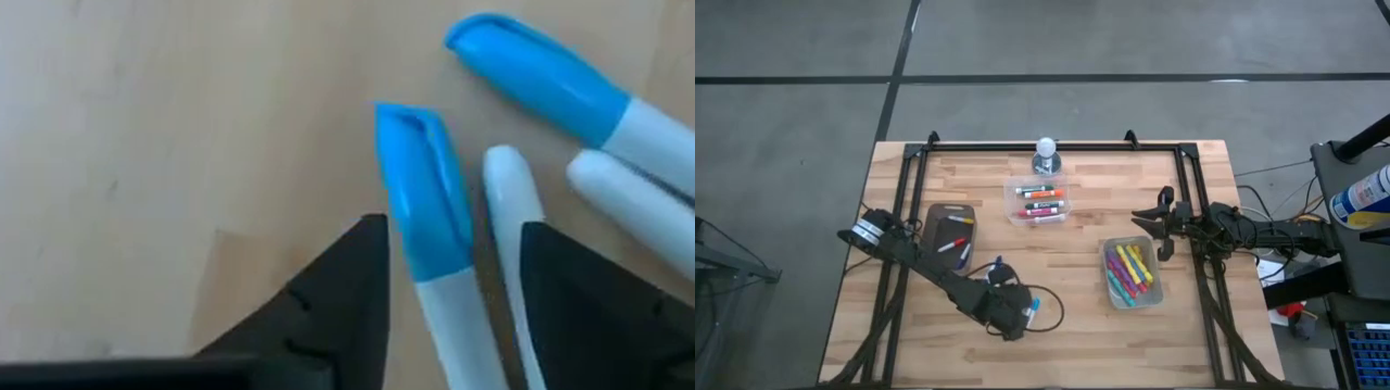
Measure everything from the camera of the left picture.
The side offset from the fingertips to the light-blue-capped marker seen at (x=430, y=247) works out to 0.2 in left.
